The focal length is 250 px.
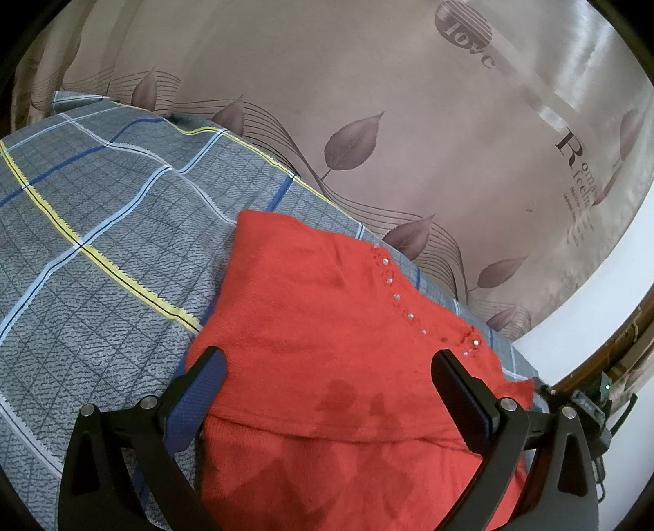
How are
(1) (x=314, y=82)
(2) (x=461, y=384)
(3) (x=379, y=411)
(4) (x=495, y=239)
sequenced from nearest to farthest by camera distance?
(2) (x=461, y=384)
(3) (x=379, y=411)
(1) (x=314, y=82)
(4) (x=495, y=239)

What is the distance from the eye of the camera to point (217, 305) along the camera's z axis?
134 millimetres

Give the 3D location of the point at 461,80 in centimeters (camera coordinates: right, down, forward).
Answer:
(15.8, -23.2, 19.7)

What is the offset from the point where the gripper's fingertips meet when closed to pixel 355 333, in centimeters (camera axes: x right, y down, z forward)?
(2.1, 0.6, 4.9)

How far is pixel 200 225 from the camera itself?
17.0 cm

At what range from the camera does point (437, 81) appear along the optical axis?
0.206 m

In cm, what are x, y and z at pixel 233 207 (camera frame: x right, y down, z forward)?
(-8.7, -6.4, 21.4)

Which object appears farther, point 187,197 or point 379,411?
point 187,197

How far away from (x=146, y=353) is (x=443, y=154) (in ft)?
1.122

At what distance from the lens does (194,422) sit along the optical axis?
0.072 meters

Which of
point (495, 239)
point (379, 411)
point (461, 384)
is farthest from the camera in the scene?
point (495, 239)

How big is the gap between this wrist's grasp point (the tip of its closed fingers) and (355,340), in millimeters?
49

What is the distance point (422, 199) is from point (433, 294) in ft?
0.443

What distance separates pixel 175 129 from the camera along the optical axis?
237 millimetres

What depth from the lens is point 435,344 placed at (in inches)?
9.79

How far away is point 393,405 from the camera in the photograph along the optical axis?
152 mm

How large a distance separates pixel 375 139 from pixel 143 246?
0.268m

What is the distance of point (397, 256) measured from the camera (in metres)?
0.332

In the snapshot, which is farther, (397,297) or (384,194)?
(384,194)

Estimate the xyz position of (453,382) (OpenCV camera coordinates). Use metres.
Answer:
(0.049, 0.042, 0.084)

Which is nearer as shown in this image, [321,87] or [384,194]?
[321,87]

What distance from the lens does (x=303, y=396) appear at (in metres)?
0.125

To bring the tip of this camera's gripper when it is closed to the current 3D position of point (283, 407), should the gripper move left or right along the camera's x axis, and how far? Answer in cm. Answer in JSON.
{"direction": "left", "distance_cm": 2.2}

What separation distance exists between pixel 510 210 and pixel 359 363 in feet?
0.975

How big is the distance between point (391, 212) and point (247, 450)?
312 millimetres

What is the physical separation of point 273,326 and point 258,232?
0.074 meters

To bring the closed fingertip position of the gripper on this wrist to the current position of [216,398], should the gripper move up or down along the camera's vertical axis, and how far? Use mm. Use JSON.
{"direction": "down", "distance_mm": 21}
